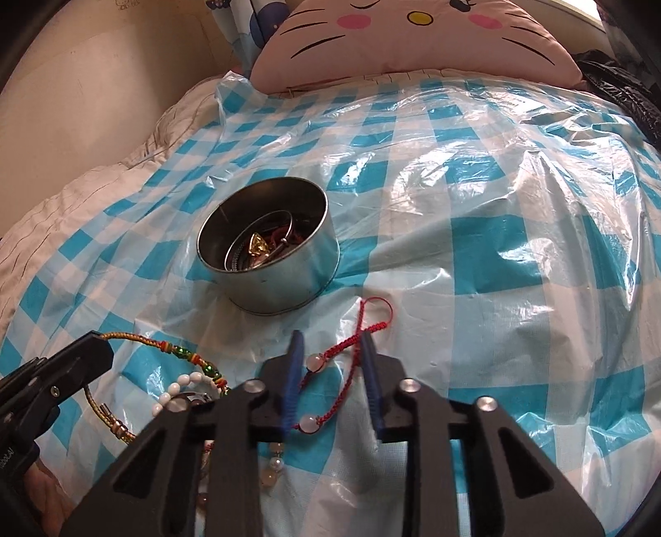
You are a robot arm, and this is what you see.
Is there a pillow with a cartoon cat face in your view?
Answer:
Yes, at the back.
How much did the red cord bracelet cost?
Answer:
Can't tell from the photo.
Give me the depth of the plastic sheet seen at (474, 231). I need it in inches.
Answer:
Approx. 5.8 inches
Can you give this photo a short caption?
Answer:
Gripper near bracelets and a metal tin
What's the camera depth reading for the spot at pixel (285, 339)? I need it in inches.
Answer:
Approx. 6.0 inches
